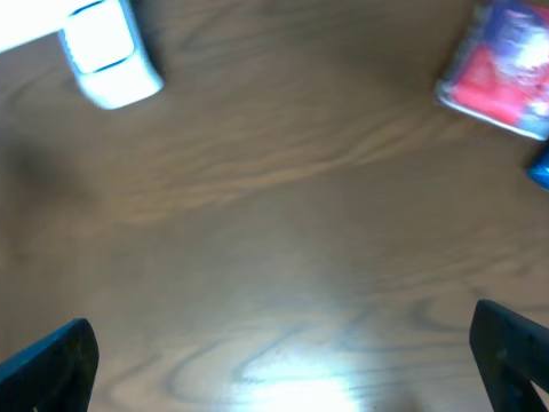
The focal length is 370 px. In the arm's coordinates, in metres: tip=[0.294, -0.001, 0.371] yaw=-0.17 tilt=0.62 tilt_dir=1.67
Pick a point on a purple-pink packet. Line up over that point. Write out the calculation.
Purple-pink packet: at (523, 69)
Going straight down, the gripper lands at: (330, 282)
Error right in the image ≈ 0.213 m
Error up in the image ≈ 0.232 m
Image right, in the arm's axes = (cos(yaw), sin(yaw)) = (cos(-0.17), sin(-0.17)) = (0.986, -0.169)
Image up, in the arm's axes = (-sin(yaw), cos(yaw)) = (0.169, 0.986)
Move = error right × image right + error up × image up = 0.213 × (0.986, -0.169) + 0.232 × (0.169, 0.986) = (0.249, 0.193) m
New position = tip + move = (0.294, -0.001) + (0.249, 0.193) = (0.543, 0.192) m
Distance to move = √(0.249² + 0.193²) = 0.315 m
Lined up before moving (within 0.02 m)? 0.315 ≥ 0.02, so no
